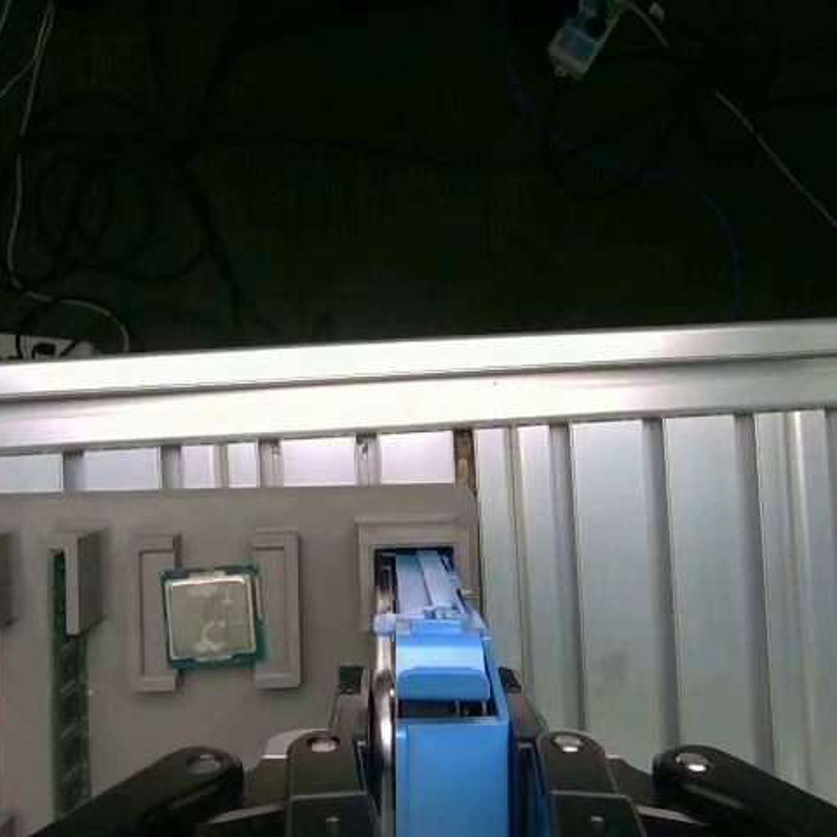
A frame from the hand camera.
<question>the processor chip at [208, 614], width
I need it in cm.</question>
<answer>3.6 cm</answer>
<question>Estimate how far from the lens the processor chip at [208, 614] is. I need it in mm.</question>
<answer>259 mm</answer>
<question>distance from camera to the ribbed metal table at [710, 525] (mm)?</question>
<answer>289 mm</answer>
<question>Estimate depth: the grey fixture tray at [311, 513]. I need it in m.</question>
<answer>0.273 m</answer>
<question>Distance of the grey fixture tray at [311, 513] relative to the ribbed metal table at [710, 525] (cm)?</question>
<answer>16.7 cm</answer>
